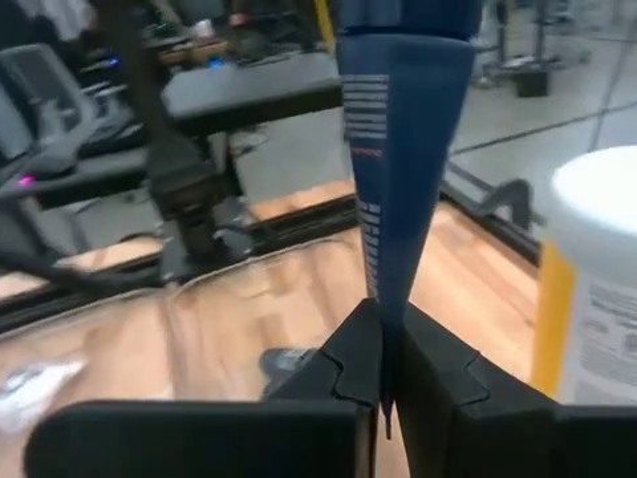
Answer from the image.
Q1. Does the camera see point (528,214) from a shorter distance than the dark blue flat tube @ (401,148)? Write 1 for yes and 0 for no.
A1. 0

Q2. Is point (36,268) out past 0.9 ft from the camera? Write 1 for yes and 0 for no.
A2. 1

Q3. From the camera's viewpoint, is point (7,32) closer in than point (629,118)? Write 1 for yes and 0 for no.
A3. 0

